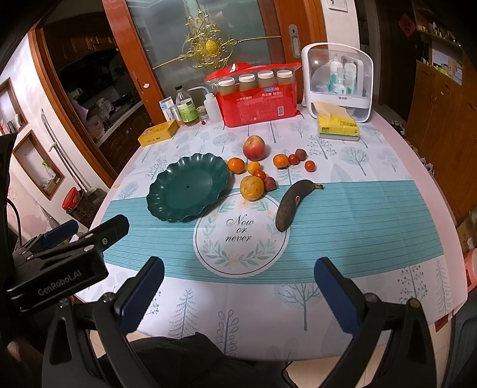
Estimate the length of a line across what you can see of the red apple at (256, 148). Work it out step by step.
Actual size ~ 6.0 cm
Endpoints: (242, 148), (265, 148)
Size in pixels = 265 - 242 = 23 px
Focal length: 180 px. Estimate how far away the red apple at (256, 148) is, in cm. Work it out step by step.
Distance = focal length * actual size / size in pixels = 180 * 6.0 / 23 = 47.0 cm
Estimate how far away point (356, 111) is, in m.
0.514
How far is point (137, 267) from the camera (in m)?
0.364
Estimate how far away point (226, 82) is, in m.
0.499
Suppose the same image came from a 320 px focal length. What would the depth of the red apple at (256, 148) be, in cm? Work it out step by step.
Distance = focal length * actual size / size in pixels = 320 * 6.0 / 23 = 83.5 cm
